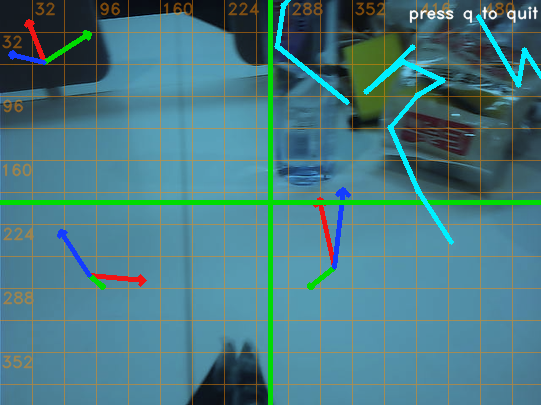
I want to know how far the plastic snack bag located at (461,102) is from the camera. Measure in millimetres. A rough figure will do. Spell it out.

Three hundred forty millimetres

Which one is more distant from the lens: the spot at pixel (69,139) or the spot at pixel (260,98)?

The spot at pixel (260,98)

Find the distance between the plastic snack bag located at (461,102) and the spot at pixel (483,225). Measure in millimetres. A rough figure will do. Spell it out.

One hundred nine millimetres

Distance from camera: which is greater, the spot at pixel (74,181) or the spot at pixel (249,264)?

The spot at pixel (74,181)

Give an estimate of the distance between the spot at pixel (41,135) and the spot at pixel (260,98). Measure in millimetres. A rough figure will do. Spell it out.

Three hundred four millimetres

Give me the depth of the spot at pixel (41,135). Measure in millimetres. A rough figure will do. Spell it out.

Five hundred ten millimetres

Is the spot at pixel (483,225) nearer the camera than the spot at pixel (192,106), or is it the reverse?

The spot at pixel (483,225)

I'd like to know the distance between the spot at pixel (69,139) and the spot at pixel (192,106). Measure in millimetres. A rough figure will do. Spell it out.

One hundred seventy-one millimetres

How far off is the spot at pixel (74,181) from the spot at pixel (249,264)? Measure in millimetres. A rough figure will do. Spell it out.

Two hundred thirty-four millimetres

